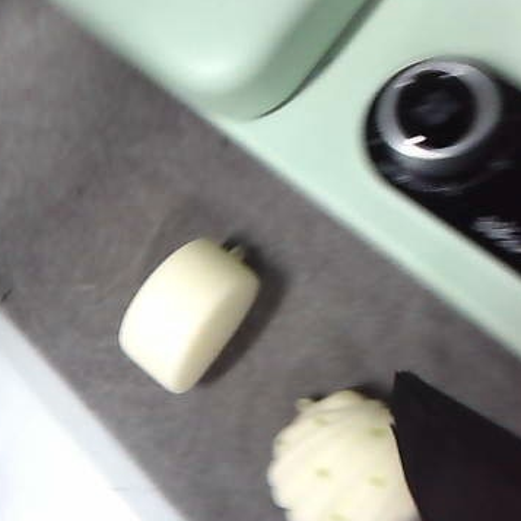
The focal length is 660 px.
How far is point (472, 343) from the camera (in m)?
0.256
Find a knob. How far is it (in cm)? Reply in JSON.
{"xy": [438, 110], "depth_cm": 20.6}
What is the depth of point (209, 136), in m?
0.322
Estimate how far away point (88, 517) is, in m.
0.306
